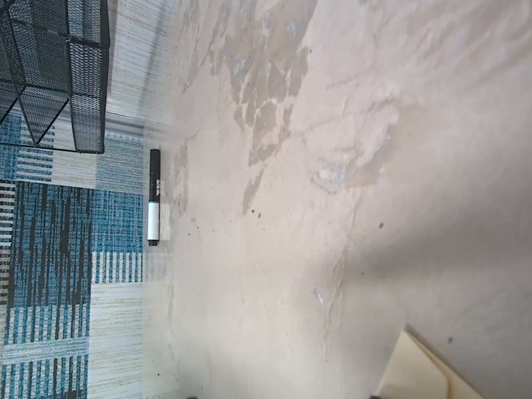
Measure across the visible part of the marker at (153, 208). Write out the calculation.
Actual size ≈ 14.7 cm
Endpoints: (152, 245), (155, 148)
Apparent size = sqrt((155 - 152)^2 + (245 - 148)^2) = 97 px
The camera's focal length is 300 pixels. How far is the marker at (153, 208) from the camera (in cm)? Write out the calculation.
Depth = focal length * actual size / apparent size = 300 * 14.7 / 97 = 45.5 cm
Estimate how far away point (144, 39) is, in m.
0.534
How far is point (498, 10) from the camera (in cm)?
7.1
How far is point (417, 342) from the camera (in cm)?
8.8
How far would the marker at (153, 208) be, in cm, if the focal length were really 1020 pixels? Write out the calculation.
Depth = focal length * actual size / apparent size = 1020 * 14.7 / 97 = 154.6 cm
